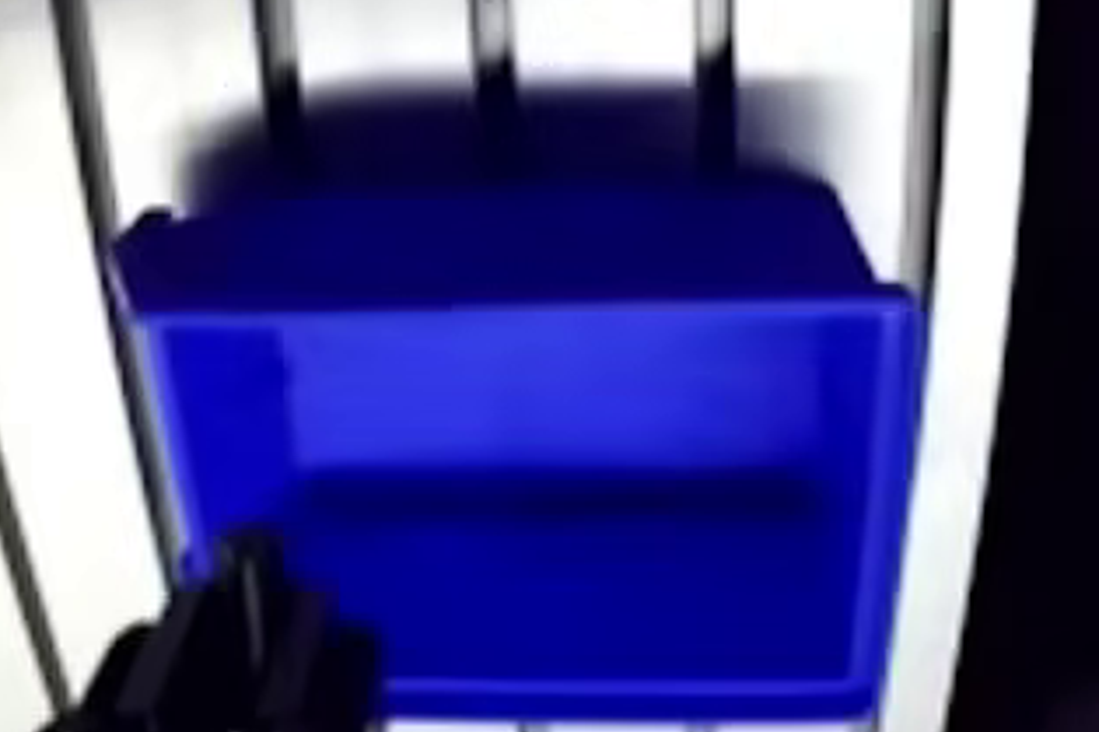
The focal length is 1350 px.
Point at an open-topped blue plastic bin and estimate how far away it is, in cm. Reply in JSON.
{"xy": [544, 394], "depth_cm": 33.6}
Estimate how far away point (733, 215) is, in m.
0.28
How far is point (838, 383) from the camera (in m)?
0.30
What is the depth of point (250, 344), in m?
0.32
